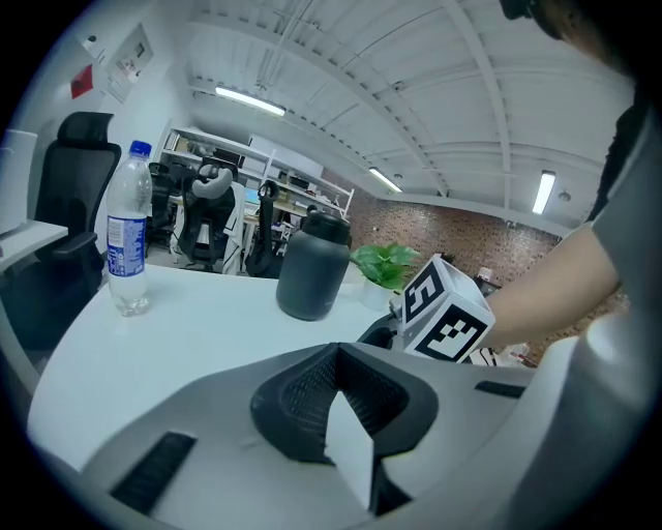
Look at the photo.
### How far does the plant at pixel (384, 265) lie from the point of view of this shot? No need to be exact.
Estimated at 18 inches.

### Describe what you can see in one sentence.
A white table in an office holds a clear bottle with a blue cap, a dark bottle and a small potted plant, while a person's arm reaches in near a cube with black-and-white markers.

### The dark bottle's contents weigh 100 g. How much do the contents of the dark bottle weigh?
The contents of the dark bottle weigh 100 g.

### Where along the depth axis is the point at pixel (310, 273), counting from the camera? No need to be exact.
The depth is 11 inches.

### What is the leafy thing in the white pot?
A green potted plant

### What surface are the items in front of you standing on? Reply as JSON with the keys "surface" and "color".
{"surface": "table", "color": "white"}

